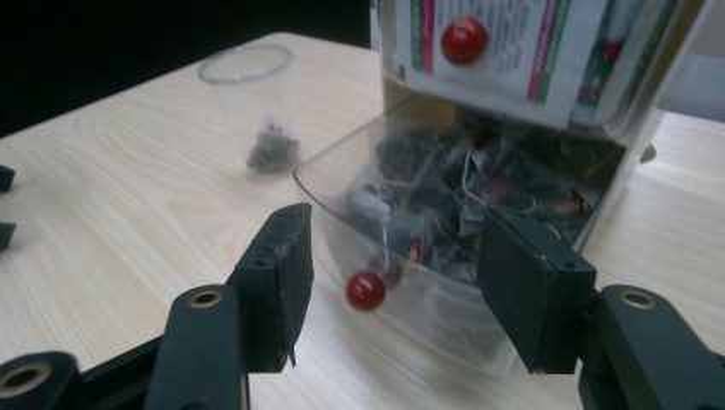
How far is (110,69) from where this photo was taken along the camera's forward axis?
28.32 inches

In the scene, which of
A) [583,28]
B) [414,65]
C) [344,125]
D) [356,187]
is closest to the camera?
[583,28]

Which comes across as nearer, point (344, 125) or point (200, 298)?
point (200, 298)

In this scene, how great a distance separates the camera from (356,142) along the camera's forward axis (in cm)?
20.5

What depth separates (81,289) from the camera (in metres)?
0.249

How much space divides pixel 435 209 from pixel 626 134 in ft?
0.291

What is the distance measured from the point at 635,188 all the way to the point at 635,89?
17.9 cm

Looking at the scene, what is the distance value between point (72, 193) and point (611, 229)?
17.18 inches

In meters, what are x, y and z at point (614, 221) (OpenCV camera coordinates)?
(0.174, 0.011, 0.254)

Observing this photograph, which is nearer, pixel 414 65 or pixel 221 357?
pixel 221 357

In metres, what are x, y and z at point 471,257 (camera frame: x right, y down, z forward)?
(0.055, 0.026, 0.186)

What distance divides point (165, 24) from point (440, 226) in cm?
84.4

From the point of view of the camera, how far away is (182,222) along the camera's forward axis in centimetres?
28.9

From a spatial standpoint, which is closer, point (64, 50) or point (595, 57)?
point (595, 57)

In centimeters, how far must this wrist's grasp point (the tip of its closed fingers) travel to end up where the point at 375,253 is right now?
4.3

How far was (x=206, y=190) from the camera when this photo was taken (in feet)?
1.041

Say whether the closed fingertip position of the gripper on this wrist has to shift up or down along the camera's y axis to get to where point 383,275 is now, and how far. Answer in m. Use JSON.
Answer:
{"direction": "down", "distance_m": 0.025}

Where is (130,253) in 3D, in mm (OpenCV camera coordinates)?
(-169, 36, 270)

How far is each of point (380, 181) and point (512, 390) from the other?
0.125 meters

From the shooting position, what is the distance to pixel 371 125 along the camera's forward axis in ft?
0.692

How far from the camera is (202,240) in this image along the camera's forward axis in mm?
273

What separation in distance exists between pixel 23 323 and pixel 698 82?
1423 mm

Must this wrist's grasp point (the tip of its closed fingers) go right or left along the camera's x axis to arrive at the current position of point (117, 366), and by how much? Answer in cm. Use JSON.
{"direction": "left", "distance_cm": 4.8}

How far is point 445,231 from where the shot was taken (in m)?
0.190

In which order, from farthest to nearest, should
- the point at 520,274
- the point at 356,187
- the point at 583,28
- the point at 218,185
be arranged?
the point at 218,185 → the point at 356,187 → the point at 583,28 → the point at 520,274

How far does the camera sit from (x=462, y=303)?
0.145 meters

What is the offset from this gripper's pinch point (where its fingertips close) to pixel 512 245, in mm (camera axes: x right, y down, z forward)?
(25, 3, -28)
